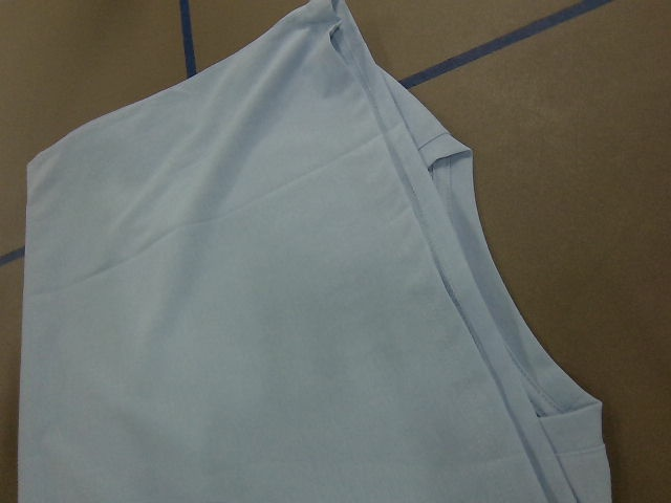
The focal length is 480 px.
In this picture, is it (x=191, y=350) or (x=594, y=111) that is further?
(x=191, y=350)

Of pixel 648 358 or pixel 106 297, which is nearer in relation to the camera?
pixel 648 358

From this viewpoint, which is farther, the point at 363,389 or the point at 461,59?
the point at 461,59

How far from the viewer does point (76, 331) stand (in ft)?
1.23

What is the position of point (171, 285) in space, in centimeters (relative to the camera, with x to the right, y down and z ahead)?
(-12.2, 2.6, 35.7)

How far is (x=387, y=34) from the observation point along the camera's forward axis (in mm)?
373

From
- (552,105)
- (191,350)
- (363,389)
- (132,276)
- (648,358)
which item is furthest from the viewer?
(132,276)

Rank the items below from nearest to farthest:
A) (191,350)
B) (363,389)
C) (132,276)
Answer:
(363,389) < (191,350) < (132,276)

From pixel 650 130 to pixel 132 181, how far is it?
1.238 feet

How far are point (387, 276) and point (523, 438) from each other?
0.378 feet

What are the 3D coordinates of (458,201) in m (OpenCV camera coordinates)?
(0.076, -0.030, 0.302)

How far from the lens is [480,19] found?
346mm

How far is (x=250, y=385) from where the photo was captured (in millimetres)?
307

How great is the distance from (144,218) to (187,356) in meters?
0.13

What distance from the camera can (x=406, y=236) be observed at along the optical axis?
30.4cm

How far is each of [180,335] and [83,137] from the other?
0.24 metres

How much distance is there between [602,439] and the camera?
231 millimetres

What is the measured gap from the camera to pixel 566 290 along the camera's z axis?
0.858ft

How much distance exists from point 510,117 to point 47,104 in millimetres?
460

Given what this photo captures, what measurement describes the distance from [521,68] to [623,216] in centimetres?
12.0

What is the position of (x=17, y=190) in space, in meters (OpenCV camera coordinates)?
(-0.309, -0.058, 0.467)

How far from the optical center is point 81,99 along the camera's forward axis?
485 millimetres

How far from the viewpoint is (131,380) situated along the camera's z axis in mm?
339
